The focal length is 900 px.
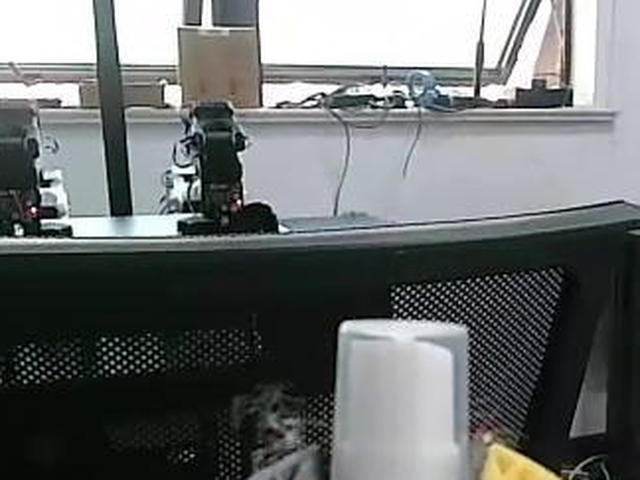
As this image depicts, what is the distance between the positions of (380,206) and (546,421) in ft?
5.115

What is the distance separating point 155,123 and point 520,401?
59.69 inches

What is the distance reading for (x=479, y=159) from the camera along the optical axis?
2.047m

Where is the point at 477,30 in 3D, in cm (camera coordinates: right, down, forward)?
(36.4, -48.5, 207.5)

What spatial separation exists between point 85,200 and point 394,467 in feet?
6.060

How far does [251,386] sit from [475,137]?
1.656m

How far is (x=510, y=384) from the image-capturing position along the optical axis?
0.467m

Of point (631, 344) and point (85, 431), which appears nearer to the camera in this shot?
point (85, 431)

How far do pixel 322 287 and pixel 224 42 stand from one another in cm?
154.6

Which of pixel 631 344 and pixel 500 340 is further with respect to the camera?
pixel 631 344

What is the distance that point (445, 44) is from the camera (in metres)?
2.073

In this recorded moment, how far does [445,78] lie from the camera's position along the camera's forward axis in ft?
6.832

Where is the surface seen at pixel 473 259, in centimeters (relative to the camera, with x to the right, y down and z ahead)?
(7.3, 0.9, 42.6)

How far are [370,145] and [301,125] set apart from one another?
0.161 meters

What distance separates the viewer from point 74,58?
190.1cm

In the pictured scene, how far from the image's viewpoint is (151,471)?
0.467 metres

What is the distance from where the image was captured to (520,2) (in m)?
2.076

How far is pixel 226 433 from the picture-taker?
46.3 centimetres

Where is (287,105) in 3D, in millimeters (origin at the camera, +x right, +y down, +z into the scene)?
(-70, -293, 1990)

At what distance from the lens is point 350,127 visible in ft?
6.491
